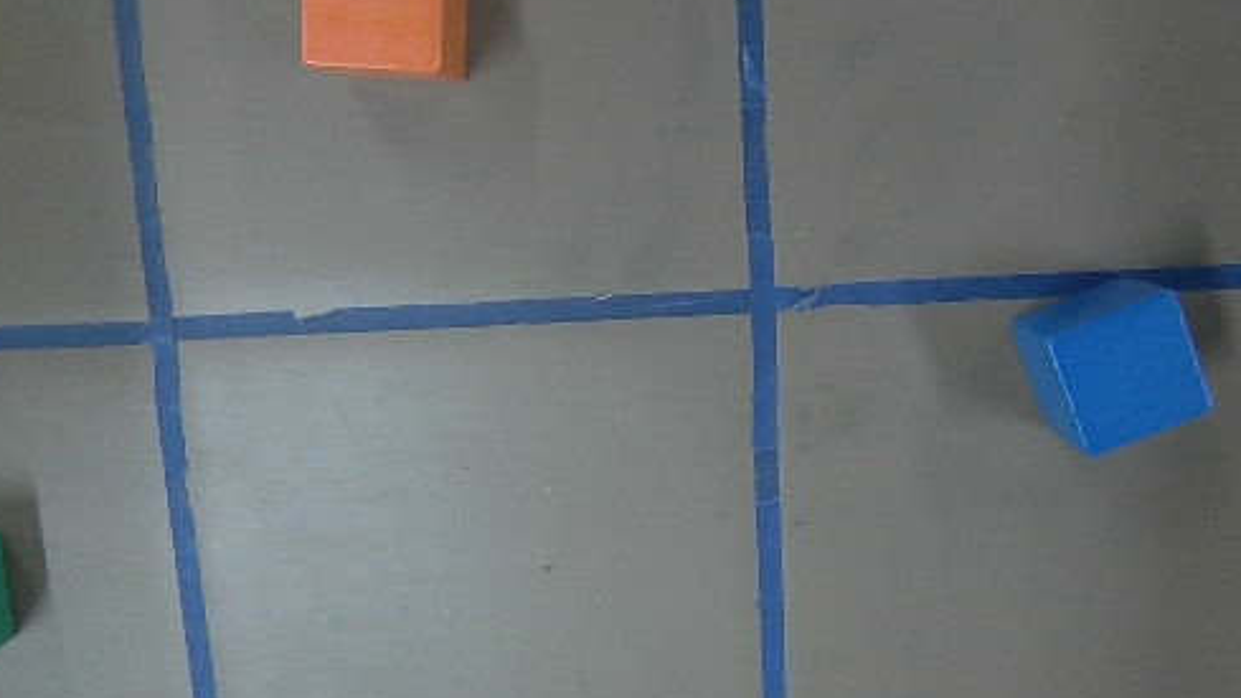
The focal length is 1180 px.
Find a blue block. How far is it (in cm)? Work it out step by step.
Position in the image: (1112, 359)
Edge pixels: (1035, 394), (1192, 335)
Size in pixels = sqrt((1192 - 1035)^2 + (394 - 335)^2) = 168 px
Physical size: about 6.1 cm
Distance = focal length * physical size / size in pixels = 1180 * 6.1 / 168 = 42.8 cm
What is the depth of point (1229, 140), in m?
0.46
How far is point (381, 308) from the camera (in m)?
0.48
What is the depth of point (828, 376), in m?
0.48
